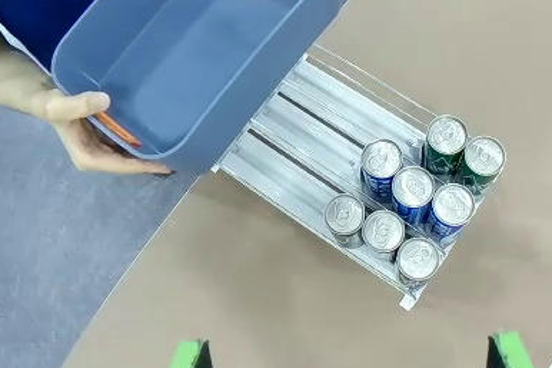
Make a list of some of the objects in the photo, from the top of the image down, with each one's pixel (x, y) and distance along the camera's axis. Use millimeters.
- silver soda can: [444, 148]; 620 mm
- silver soda can: [381, 161]; 624 mm
- silver soda can: [484, 161]; 612 mm
- silver soda can: [412, 188]; 609 mm
- silver soda can: [454, 206]; 600 mm
- silver soda can: [345, 214]; 626 mm
- silver soda can: [383, 231]; 616 mm
- silver soda can: [416, 259]; 605 mm

